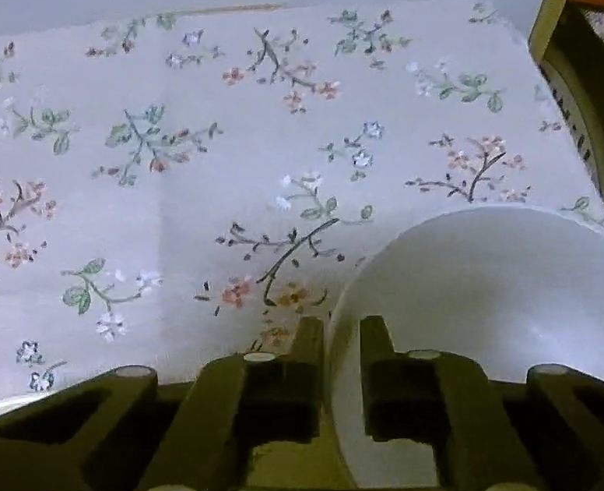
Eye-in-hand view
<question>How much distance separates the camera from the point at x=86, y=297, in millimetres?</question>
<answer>202 millimetres</answer>
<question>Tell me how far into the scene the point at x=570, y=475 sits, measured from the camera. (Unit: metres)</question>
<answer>0.070 metres</answer>
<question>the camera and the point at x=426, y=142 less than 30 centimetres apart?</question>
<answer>yes</answer>
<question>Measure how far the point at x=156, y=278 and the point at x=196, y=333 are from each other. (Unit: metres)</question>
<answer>0.027 metres</answer>
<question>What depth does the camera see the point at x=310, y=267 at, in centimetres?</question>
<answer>21.5 centimetres</answer>
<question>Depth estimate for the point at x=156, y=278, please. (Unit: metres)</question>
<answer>0.209 metres</answer>
